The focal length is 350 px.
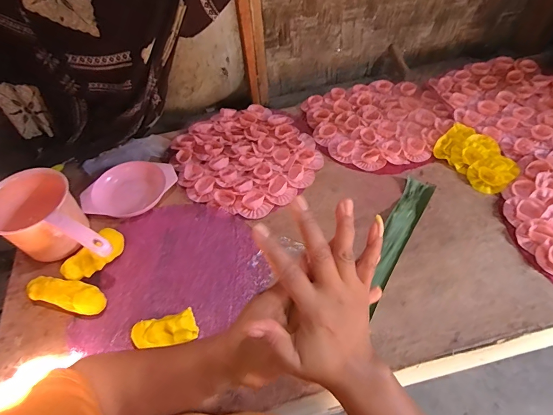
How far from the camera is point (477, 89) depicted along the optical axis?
0.890 m

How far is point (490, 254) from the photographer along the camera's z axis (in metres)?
0.630

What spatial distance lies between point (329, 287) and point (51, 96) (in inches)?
30.62

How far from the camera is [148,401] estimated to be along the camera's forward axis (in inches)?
13.22

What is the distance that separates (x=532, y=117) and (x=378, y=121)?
0.355 meters

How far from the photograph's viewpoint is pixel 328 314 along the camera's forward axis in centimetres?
28.0

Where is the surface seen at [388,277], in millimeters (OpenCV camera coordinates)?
(196, 122, 615)

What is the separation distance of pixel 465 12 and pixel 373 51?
0.282 metres

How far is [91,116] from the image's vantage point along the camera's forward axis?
2.622 feet

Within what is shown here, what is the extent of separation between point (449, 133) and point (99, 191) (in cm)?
77.0

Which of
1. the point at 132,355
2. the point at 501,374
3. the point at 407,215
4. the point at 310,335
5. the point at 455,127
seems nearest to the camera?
the point at 310,335

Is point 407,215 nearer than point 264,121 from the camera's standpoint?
Yes

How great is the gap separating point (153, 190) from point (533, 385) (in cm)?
153.6

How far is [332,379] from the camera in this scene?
0.953 feet

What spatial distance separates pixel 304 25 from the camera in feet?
3.120

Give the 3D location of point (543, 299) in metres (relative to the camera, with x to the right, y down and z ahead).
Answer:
(0.433, 0.149, 0.571)

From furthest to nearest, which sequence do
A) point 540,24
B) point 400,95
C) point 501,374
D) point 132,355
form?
point 501,374 > point 540,24 > point 400,95 > point 132,355

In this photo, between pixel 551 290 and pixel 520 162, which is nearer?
pixel 551 290

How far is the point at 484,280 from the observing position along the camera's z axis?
0.604 meters

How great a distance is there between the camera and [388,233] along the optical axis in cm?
66.1

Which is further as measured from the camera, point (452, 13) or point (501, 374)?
point (501, 374)

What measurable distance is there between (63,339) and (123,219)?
24.0cm

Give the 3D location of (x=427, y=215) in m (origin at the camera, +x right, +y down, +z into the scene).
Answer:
(0.293, 0.015, 0.685)
